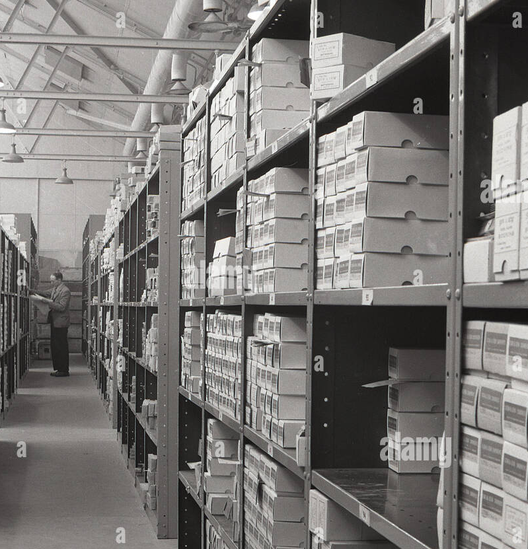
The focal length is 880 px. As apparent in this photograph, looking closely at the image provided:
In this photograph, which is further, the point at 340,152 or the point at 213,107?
the point at 213,107

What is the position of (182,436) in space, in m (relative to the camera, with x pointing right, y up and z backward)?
(-0.48, -0.94, -5.07)

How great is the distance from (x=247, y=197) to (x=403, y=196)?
1262mm

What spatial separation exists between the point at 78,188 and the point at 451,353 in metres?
22.5

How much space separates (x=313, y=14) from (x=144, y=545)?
13.3ft

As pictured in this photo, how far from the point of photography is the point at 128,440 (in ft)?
27.4

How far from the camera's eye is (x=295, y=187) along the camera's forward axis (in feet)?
10.2

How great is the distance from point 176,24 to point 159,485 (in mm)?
5568

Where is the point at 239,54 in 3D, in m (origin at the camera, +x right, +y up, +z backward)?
(-0.10, 0.88, -3.59)

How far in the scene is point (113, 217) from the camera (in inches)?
444

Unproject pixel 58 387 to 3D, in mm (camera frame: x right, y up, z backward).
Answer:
(-3607, -1982, -15258)

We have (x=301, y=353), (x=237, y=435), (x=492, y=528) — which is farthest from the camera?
(x=237, y=435)

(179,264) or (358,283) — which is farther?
(179,264)

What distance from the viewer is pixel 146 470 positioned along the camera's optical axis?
6.89 m

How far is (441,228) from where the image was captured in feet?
7.56

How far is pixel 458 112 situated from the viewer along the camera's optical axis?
5.41 feet

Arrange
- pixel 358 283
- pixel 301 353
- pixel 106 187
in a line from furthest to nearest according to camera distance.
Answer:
pixel 106 187
pixel 301 353
pixel 358 283

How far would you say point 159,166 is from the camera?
585 centimetres

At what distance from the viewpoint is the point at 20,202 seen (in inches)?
912

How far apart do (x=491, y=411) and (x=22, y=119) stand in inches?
848

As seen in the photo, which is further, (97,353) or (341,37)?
(97,353)

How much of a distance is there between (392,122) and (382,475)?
977mm

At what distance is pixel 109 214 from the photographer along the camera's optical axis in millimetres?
13330
